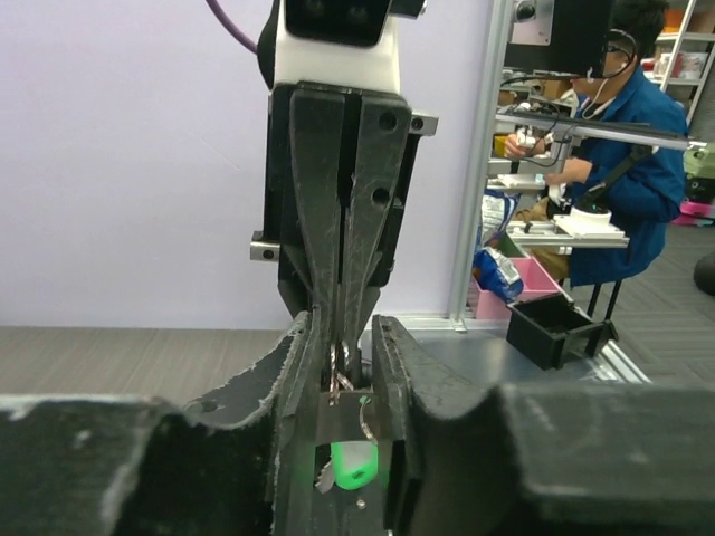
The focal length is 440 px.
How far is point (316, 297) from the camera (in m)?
0.17
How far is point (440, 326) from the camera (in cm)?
87.7
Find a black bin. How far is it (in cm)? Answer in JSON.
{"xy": [554, 337], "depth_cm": 71.7}
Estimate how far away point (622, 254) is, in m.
1.41
